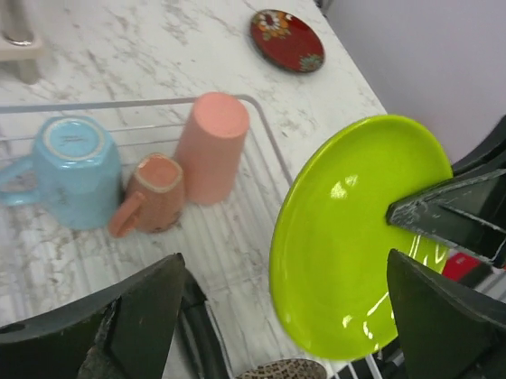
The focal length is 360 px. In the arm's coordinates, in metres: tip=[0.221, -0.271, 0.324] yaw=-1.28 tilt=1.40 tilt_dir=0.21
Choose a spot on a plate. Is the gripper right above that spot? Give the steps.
Plate: at (332, 241)
Going straight down, the gripper lands at: (196, 333)
Offset right in the picture ≈ 0.053 m
Offset up in the picture ≈ 0.037 m
Picture right, in the arm's axes = (cos(yaw), sin(yaw)) = (cos(-1.28), sin(-1.28)) = (0.287, -0.958)
Picture up, in the arm's axes = (-sin(yaw), cos(yaw)) = (0.958, 0.287)
Move = offset right × picture right + offset up × picture up = 0.053 × (0.287, -0.958) + 0.037 × (0.958, 0.287) = (0.051, -0.040) m
Goal = tip + move = (0.221, -0.271) + (0.051, -0.040) = (0.272, -0.311) m
Distance to move = √(0.051² + (-0.040)²) = 0.065 m
Lined up (within 0.02 m)? 0.065 ≥ 0.02, so no
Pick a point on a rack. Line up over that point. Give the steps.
Rack: at (50, 265)
Going straight down, the gripper lands at: (196, 333)
Offset right in the picture ≈ -0.140 m
Offset up in the picture ≈ 0.082 m
Picture right, in the arm's axes = (cos(yaw), sin(yaw)) = (cos(-1.28), sin(-1.28)) = (0.287, -0.958)
Picture up, in the arm's axes = (-sin(yaw), cos(yaw)) = (0.958, 0.287)
Move = offset right × picture right + offset up × picture up = -0.140 × (0.287, -0.958) + 0.082 × (0.958, 0.287) = (0.038, 0.158) m
Goal = tip + move = (0.221, -0.271) + (0.038, 0.158) = (0.259, -0.113) m
Distance to move = √(0.038² + 0.158²) = 0.163 m
Lined up to begin with (within 0.02 m)? 0.163 ≥ 0.02, so no
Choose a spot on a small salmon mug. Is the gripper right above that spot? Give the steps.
Small salmon mug: at (150, 209)
Going straight down, the gripper lands at: (196, 333)
Offset right in the picture ≈ -0.053 m
Offset up in the picture ≈ 0.133 m
Picture right, in the arm's axes = (cos(yaw), sin(yaw)) = (cos(-1.28), sin(-1.28)) = (0.287, -0.958)
Picture up, in the arm's axes = (-sin(yaw), cos(yaw)) = (0.958, 0.287)
Move = offset right × picture right + offset up × picture up = -0.053 × (0.287, -0.958) + 0.133 × (0.958, 0.287) = (0.112, 0.089) m
Goal = tip + move = (0.221, -0.271) + (0.112, 0.089) = (0.333, -0.182) m
Distance to move = √(0.112² + 0.089²) = 0.143 m
Lined up (within 0.02 m)? 0.143 ≥ 0.02, so no
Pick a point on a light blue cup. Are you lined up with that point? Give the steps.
Light blue cup: at (73, 161)
Going straight down, the gripper lands at: (196, 333)
Offset right in the picture ≈ -0.123 m
Offset up in the picture ≈ 0.135 m
Picture right, in the arm's axes = (cos(yaw), sin(yaw)) = (cos(-1.28), sin(-1.28)) = (0.287, -0.958)
Picture up, in the arm's axes = (-sin(yaw), cos(yaw)) = (0.958, 0.287)
Move = offset right × picture right + offset up × picture up = -0.123 × (0.287, -0.958) + 0.135 × (0.958, 0.287) = (0.094, 0.157) m
Goal = tip + move = (0.221, -0.271) + (0.094, 0.157) = (0.315, -0.114) m
Distance to move = √(0.094² + 0.157²) = 0.183 m
Lined up (within 0.02 m)? 0.183 ≥ 0.02, so no
